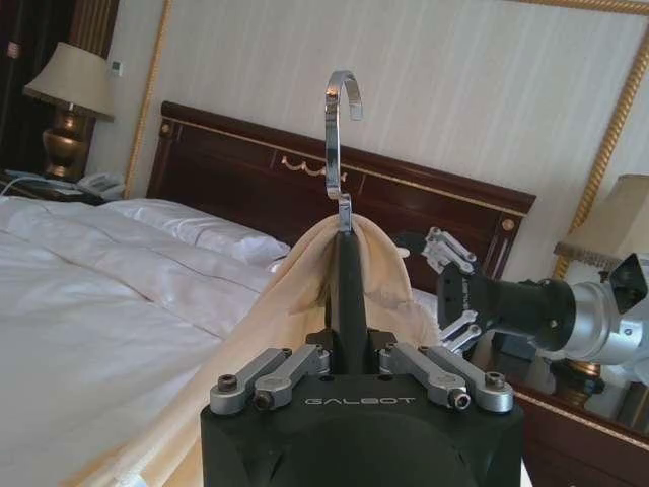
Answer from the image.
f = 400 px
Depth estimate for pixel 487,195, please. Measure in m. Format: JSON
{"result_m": 1.67}
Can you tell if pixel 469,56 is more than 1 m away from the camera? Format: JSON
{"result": true}
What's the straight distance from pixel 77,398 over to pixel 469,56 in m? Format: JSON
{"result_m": 1.85}
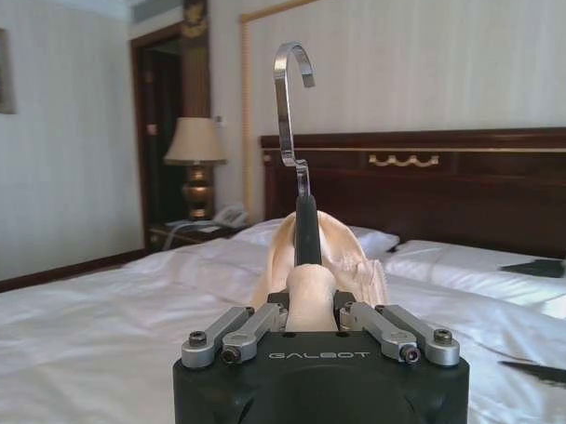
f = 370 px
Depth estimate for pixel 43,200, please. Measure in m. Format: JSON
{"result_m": 3.09}
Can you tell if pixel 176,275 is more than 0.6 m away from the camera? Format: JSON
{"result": true}
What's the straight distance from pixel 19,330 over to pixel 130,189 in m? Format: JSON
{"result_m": 2.77}
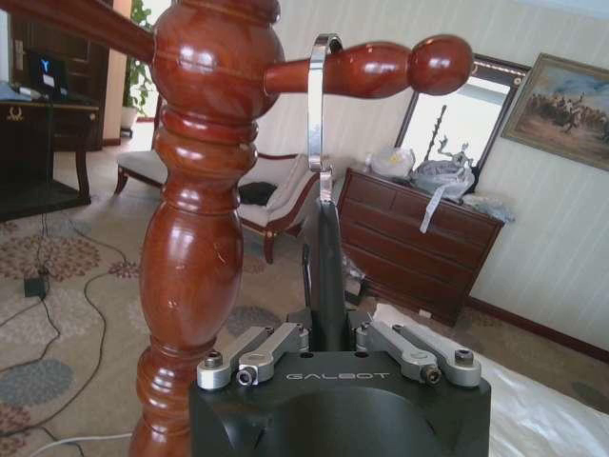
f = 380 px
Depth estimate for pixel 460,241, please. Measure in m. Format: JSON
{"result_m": 2.71}
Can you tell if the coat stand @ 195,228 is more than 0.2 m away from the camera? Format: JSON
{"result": true}
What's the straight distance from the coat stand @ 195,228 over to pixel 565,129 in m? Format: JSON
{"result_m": 3.23}
